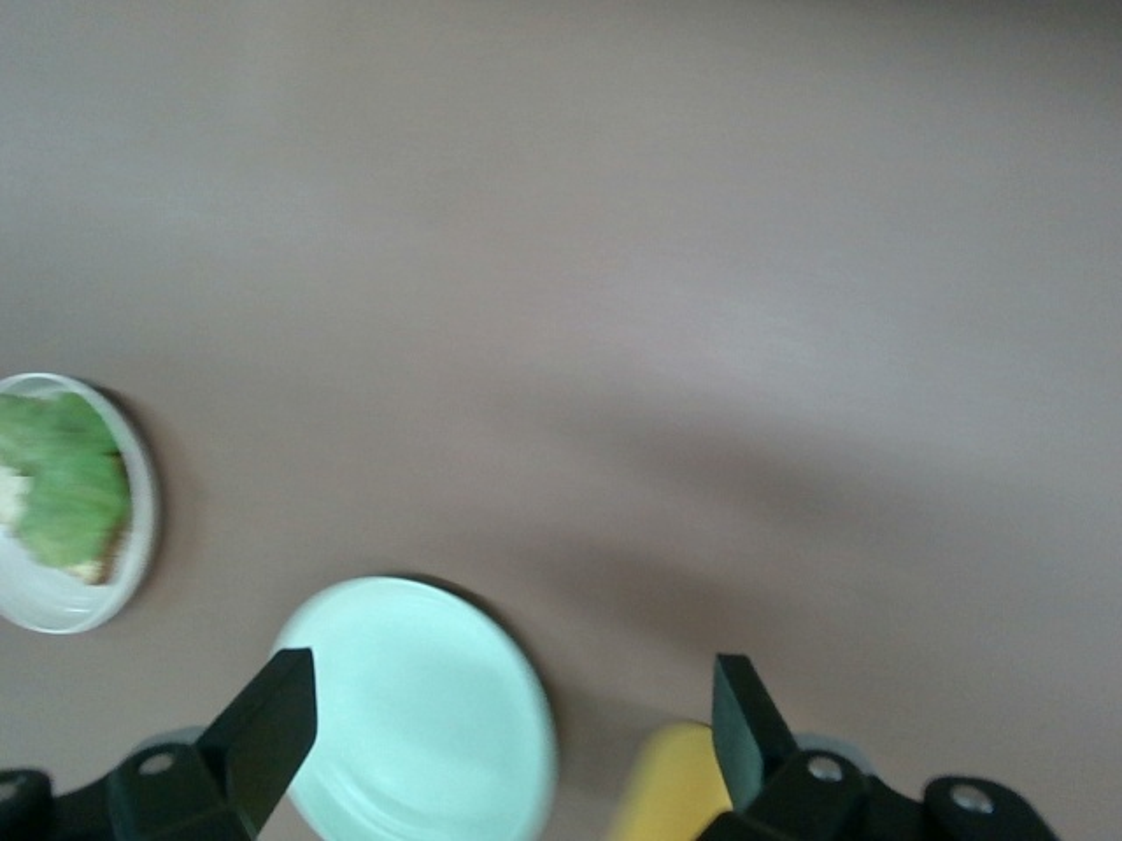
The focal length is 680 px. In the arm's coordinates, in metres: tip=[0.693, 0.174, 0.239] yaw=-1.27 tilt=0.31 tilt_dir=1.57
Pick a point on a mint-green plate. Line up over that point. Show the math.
Mint-green plate: at (433, 749)
Going straight down, the gripper lands at: (666, 515)
Gap right in the image: about -0.151 m
Gap up in the image: about -0.157 m
Image right, in the arm's axes = (cos(yaw), sin(yaw)) = (cos(-1.27), sin(-1.27)) = (0.296, -0.955)
Image up, in the arm's axes = (-sin(yaw), cos(yaw)) = (0.955, 0.296)
Move = gap right * image right + gap up * image up = -0.151 * (0.296, -0.955) + (-0.157) * (0.955, 0.296) = (-0.195, 0.098) m
Goal = tip + move = (0.693, 0.174) + (-0.195, 0.098) = (0.498, 0.272) m
Distance to move = sqrt((-0.195)^2 + 0.098^2) = 0.218 m
Lined up to begin with (within 0.02 m)? 0.218 >= 0.02, so no
